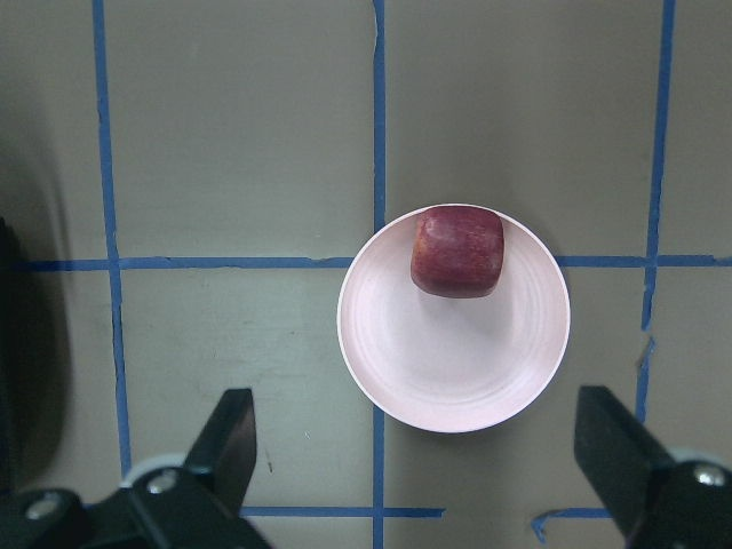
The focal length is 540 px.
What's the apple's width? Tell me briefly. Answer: Approximately 6.5 centimeters.
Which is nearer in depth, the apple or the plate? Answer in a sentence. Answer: That would be the apple.
